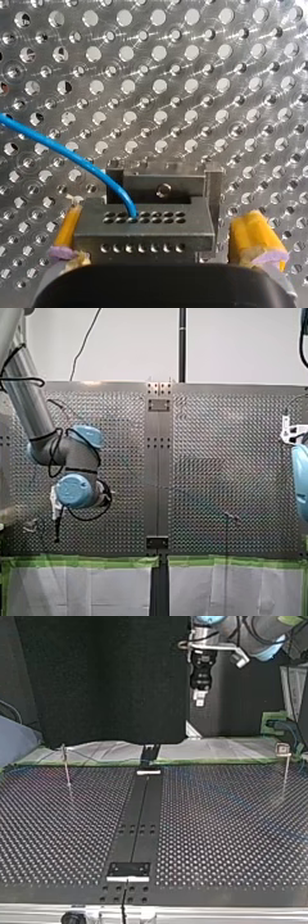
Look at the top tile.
Measured from the camera, the spot at (37, 35) is 9.3 in away.
The camera sees the spot at (21, 70) at a depth of 9.5 in.
In camera coordinates, the spot at (261, 197) has a depth of 10.6 in.
The distance from the camera to the spot at (171, 252) comes out to 4.7 in.
From where the picture was taken, the spot at (236, 147) is about 10.1 in away.
The spot at (86, 172) has a depth from the camera of 10.5 in.
In this image, the depth of the spot at (200, 240) is roughly 4.7 in.
